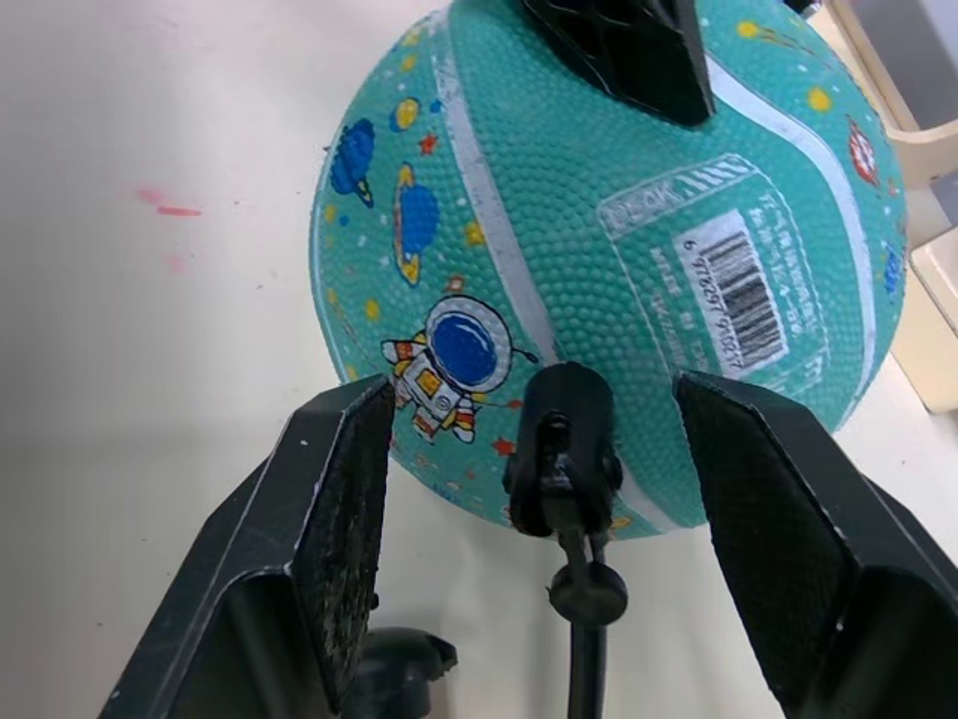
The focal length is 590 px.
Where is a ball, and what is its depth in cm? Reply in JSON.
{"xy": [514, 223], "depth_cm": 11.0}
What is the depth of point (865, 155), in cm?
12.7
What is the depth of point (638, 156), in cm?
11.1
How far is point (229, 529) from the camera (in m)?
0.062
